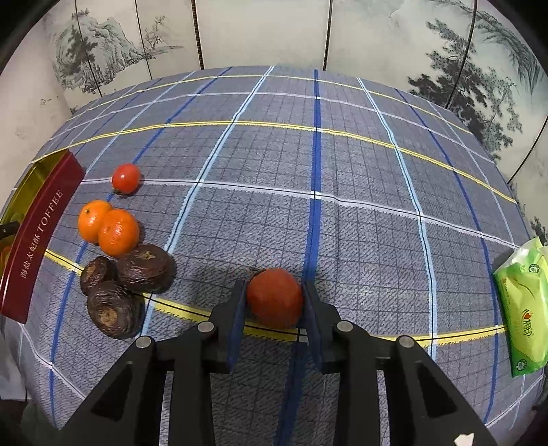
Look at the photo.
- I need the width of the red tomato-like fruit at (274, 296). Use millimeters. Roughly is fine. Digits only.
= 29
- distance camera the round orange fruit at (119, 233)
Use millimeters. Roughly is fine. Digits only.
= 123
